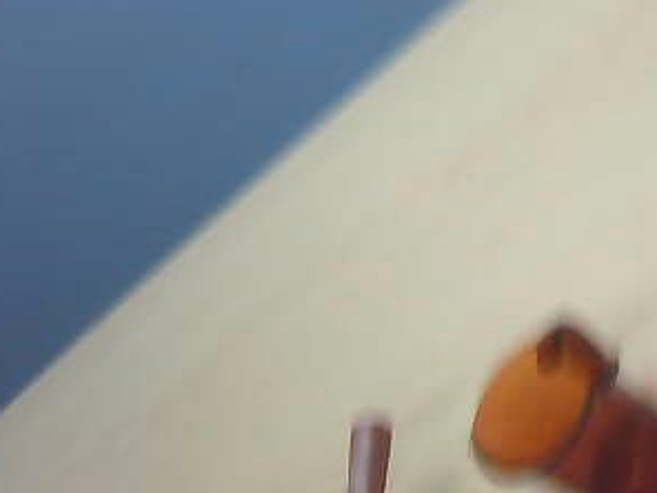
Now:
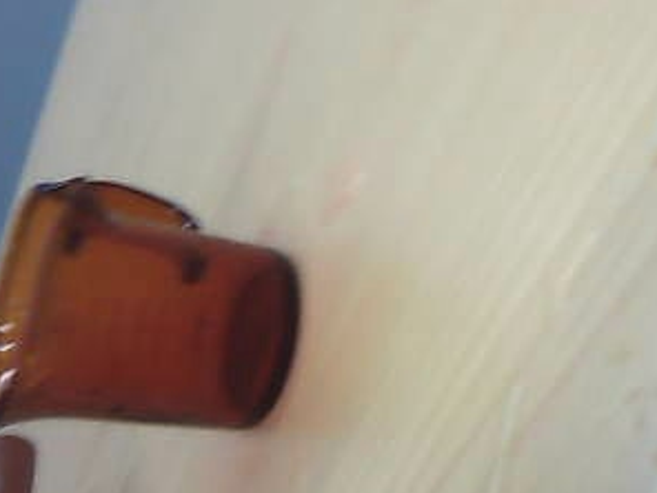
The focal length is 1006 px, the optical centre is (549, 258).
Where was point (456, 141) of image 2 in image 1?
out of view
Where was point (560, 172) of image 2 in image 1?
out of view
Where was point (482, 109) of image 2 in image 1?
out of view
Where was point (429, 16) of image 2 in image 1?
out of view
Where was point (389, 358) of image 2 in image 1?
out of view
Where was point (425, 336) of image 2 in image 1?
out of view
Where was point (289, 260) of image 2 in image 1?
out of view
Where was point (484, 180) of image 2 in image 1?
out of view
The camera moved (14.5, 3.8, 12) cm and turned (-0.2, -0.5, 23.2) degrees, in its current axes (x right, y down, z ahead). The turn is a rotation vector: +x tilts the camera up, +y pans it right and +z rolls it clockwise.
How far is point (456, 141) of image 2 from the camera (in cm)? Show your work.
In image 1: out of view, so can't triangulate
Estimated depth ≈ 21.2 cm
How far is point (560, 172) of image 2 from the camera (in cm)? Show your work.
In image 1: out of view, so can't triangulate
Estimated depth ≈ 17.9 cm
